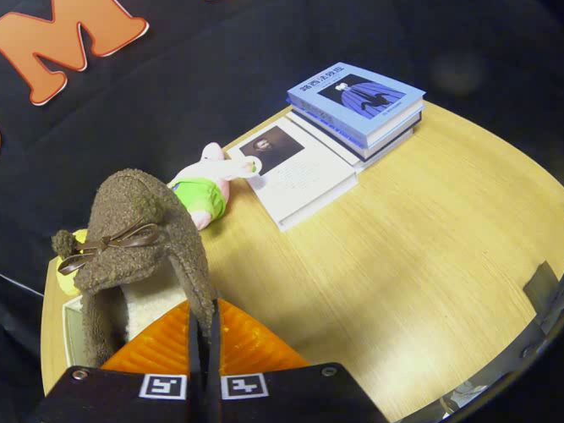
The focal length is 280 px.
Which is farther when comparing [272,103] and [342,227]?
[272,103]

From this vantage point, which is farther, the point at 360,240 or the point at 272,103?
the point at 272,103

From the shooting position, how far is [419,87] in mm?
885

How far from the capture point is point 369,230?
0.420 m

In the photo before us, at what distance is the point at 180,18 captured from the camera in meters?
0.478

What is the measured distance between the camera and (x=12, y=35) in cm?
27.3

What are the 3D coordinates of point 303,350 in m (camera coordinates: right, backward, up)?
(0.042, -0.336, -0.216)

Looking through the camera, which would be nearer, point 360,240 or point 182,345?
point 182,345

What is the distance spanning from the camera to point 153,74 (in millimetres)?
551

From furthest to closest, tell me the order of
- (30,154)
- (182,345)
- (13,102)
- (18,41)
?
(30,154), (13,102), (18,41), (182,345)

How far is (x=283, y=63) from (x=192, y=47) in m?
0.266

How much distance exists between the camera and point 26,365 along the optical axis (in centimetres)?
58.4

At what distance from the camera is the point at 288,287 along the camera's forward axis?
1.340ft

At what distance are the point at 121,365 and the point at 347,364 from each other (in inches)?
12.37

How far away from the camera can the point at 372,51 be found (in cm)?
76.5

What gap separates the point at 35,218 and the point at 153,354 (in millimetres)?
924

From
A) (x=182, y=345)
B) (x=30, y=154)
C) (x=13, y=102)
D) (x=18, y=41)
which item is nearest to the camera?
(x=182, y=345)

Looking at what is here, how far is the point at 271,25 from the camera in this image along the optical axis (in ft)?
1.943

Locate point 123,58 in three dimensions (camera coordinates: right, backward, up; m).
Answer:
(-0.353, -0.485, 0.421)

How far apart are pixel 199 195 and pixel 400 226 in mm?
332

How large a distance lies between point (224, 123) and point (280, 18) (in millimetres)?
392

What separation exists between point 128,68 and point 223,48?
0.254m

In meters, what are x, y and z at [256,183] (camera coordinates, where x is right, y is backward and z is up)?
(-0.047, -0.520, 0.061)
